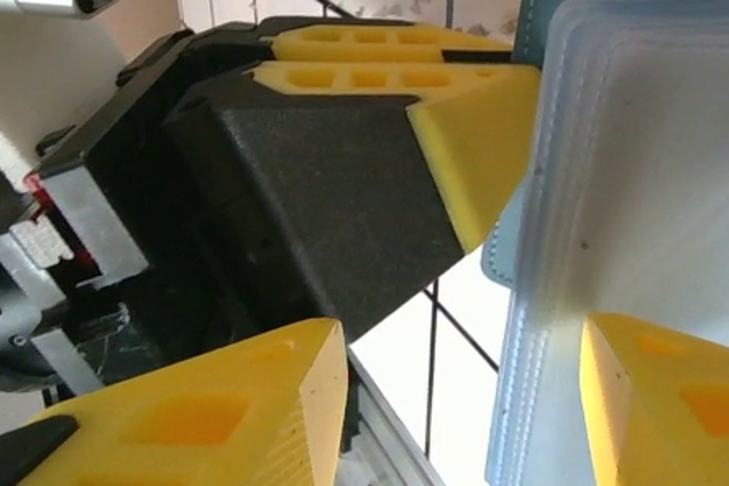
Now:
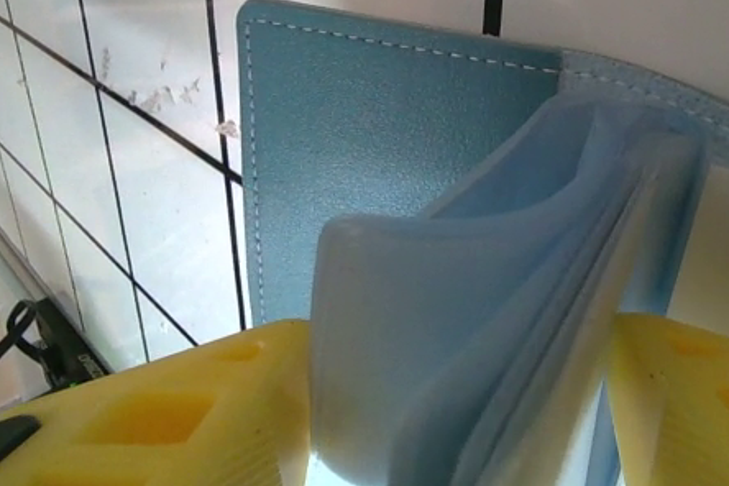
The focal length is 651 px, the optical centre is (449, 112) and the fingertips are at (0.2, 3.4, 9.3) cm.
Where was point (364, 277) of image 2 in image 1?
[655, 101]
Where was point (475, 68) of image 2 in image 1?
out of view
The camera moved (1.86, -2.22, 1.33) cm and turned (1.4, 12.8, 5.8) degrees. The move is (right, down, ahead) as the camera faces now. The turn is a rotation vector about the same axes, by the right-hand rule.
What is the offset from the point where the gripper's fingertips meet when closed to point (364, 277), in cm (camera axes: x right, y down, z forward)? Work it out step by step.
In image 1: (655, 101)
Lens distortion: small
Corrected for the turn = (655, 101) rotated by (-1.4, -12.8, -5.8) degrees = (502, 104)
Disparity in y = 104 - 277 = -173 px
Pixels from centre = 104 - 112 = -8 px
Depth = (focal length · move down - pixels from centre · move ahead) / disparity = (651 · (-2.22) - (-8) · 1.33) / (-173) = (-1445.22 - (-10.64)) / (-173) = -1434.58 / (-173) = 8.3 cm
Right of the camera = (x - centre x) · depth / focal length = (364 - 449) · 8.3 / 651 = -1.1 cm
Down from the camera = (y - centre y) · depth / focal length = (277 - 112) · 8.3 / 651 = 2.1 cm
Offset = (right, down, depth) - fingertips = (-1.1, 2.1, 8.3) - (0.2, 3.4, 9.3) = (-1.3, -1.3, -1.0) cm
Is that point where the fingertips would close? maybe
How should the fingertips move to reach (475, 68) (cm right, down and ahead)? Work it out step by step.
In image 1: out of view, so can't triangulate
Estimated depth ≈ 11.0 cm
Right of the camera = (x - centre x) · depth / focal length = (475 - 449) · 11.0 / 651 = 0.4 cm
Down from the camera = (y - centre y) · depth / focal length = (68 - 112) · 11.0 / 651 = -0.7 cm
Offset = (right, down, depth) - fingertips = (0.4, -0.7, 11.0) - (0.2, 3.4, 9.3) = (0.2, -4.1, 1.7) cm
Is that point where the fingertips would close? no
